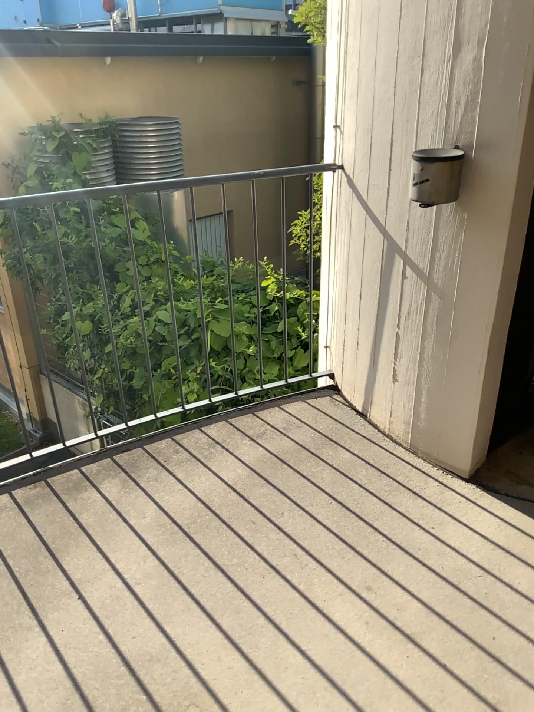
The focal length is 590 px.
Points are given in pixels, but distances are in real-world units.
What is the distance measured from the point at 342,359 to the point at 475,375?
0.73 meters

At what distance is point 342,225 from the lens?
2.48 metres

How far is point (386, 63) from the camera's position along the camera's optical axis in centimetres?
201

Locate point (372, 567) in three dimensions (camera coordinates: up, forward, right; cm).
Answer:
(-67, 184, 33)

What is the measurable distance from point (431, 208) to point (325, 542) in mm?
1167

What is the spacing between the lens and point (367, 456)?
2336 millimetres

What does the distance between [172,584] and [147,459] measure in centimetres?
66

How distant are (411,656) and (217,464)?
3.34ft

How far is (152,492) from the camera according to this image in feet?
7.12

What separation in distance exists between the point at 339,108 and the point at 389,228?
0.56 meters

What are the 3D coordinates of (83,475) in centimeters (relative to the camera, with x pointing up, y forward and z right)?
(-46, 225, -70)

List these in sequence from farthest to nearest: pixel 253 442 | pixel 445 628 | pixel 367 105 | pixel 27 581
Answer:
pixel 253 442, pixel 367 105, pixel 27 581, pixel 445 628

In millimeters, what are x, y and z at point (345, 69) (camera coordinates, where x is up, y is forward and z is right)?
(1082, 2250, 292)

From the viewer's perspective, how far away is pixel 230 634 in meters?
1.63

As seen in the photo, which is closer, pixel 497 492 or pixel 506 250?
pixel 506 250

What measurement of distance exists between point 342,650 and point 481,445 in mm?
962

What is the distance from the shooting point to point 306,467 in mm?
2287

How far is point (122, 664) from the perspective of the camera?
1.55 meters

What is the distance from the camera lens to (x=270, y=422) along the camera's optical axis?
8.43ft

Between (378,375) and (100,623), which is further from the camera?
(378,375)

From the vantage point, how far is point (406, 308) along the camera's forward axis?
87.0 inches

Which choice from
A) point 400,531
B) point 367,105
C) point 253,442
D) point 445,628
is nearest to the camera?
point 445,628

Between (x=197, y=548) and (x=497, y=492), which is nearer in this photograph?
(x=197, y=548)
